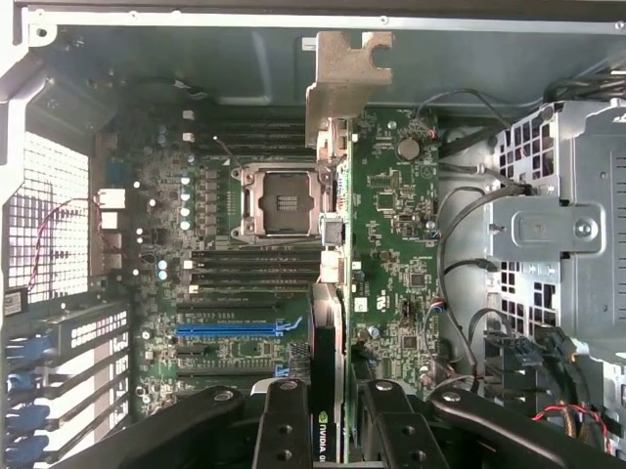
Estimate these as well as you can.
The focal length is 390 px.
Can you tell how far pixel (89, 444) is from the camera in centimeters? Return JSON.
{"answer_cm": 28}
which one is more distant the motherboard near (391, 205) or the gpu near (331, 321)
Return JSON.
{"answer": "motherboard"}
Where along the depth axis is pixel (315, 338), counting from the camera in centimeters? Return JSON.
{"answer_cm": 13}
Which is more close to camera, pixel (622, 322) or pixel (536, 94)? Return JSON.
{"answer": "pixel (622, 322)"}
